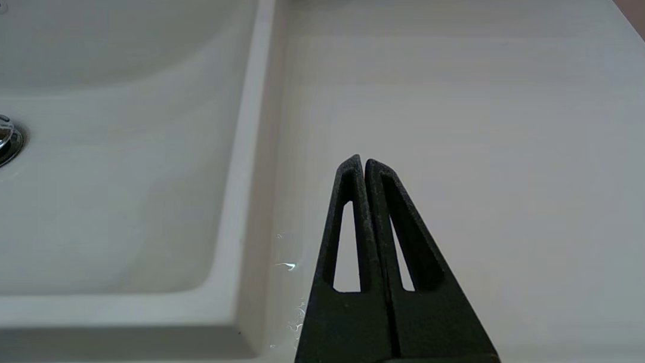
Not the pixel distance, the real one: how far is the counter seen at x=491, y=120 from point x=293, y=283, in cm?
22
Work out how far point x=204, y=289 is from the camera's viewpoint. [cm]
19
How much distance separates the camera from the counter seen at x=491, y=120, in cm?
33
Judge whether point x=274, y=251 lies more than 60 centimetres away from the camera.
No.
